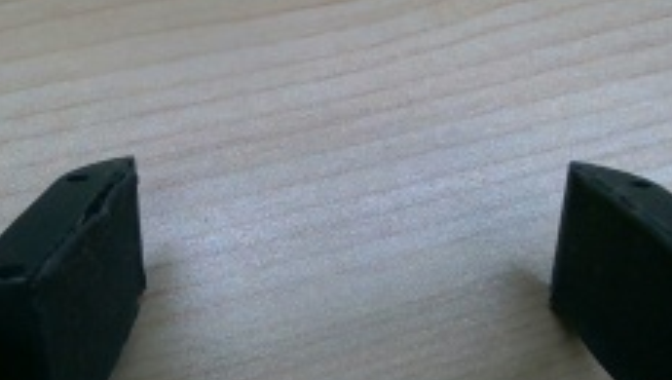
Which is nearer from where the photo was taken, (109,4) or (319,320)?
(319,320)

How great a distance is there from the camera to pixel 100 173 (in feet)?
0.273

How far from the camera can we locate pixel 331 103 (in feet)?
0.409

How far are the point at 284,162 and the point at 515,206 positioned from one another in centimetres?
4.3

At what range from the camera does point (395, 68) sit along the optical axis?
130 millimetres

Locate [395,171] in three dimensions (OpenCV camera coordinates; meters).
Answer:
(0.011, -0.004, 0.119)

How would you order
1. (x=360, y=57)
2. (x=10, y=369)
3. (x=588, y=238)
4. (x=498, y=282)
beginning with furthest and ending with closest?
(x=360, y=57) → (x=498, y=282) → (x=588, y=238) → (x=10, y=369)

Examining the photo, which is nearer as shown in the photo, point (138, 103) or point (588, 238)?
point (588, 238)

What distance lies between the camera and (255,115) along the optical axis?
0.401 ft

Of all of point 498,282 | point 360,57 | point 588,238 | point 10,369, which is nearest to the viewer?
point 10,369

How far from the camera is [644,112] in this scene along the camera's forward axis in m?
0.129

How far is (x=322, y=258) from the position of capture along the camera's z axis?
11.0 centimetres

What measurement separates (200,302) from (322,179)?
0.031 meters

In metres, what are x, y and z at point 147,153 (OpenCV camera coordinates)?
(-0.035, -0.007, 0.117)

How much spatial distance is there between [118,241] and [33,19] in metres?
0.075

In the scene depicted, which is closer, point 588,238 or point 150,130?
point 588,238

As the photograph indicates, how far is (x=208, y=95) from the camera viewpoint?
12.4 cm

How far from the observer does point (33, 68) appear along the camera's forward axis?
0.405 feet

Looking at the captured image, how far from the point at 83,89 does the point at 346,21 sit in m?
0.056

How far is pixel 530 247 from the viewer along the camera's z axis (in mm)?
114

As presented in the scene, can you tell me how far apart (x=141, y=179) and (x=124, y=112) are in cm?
1.6

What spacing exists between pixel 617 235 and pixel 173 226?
0.229 feet

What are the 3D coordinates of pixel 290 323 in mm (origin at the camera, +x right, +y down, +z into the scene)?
(-8, 22, 104)
